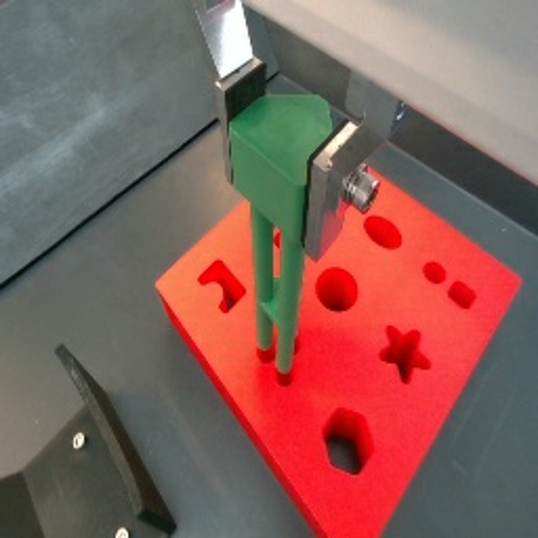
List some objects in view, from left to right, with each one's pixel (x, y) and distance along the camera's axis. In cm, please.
black metal bracket: [91, 480]; 26.4 cm
red shape sorting board: [400, 312]; 27.0 cm

